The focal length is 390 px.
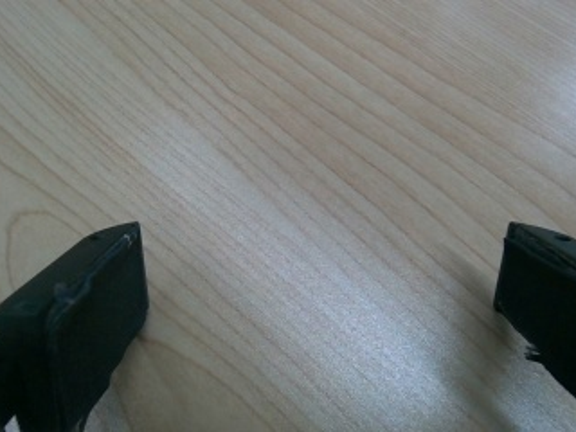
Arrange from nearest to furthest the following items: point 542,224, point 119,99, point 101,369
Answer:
point 101,369, point 542,224, point 119,99

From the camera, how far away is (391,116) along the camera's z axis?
0.430 ft

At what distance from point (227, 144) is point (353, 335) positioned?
6.9cm

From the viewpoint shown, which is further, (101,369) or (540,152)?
(540,152)

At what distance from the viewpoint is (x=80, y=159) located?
0.122 m

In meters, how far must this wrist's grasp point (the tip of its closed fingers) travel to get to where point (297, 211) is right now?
0.009

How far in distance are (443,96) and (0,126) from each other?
5.90 inches

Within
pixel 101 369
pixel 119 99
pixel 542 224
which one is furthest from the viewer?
pixel 119 99

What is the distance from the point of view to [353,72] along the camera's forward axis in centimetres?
14.0

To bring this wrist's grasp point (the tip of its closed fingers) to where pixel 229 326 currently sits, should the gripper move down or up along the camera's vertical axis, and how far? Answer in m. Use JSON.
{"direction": "down", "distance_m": 0.021}

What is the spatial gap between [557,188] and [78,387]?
133 millimetres

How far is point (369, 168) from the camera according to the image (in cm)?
12.1

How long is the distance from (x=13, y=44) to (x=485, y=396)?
0.193 meters

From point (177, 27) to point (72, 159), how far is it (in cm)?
6.7

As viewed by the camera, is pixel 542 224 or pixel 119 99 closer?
pixel 542 224

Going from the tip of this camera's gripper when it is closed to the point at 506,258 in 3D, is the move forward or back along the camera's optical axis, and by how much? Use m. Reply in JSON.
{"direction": "back", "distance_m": 0.029}

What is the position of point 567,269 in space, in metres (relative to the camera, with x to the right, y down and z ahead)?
(0.049, 0.009, 0.069)

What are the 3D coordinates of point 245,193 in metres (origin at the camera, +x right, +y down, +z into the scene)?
(-0.013, -0.007, 0.117)

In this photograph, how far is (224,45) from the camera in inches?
5.78

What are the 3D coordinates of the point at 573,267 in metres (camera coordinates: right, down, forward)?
(0.050, 0.009, 0.068)

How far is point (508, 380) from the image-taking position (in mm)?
93

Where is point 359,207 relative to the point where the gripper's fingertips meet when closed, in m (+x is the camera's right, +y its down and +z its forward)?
(0.013, -0.009, 0.002)

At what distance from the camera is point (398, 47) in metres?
0.147

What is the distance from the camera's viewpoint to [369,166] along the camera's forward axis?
12.1cm

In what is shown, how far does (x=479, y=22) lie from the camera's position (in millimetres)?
154

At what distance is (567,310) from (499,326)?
32 millimetres

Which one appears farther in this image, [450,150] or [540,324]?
[450,150]
